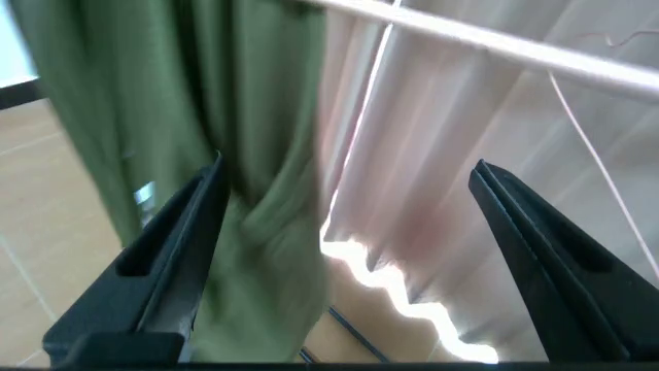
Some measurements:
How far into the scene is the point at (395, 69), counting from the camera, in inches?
About 26.5 inches.
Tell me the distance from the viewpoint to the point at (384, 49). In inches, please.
About 25.9 inches.
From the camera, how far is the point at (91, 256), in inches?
About 41.4 inches.
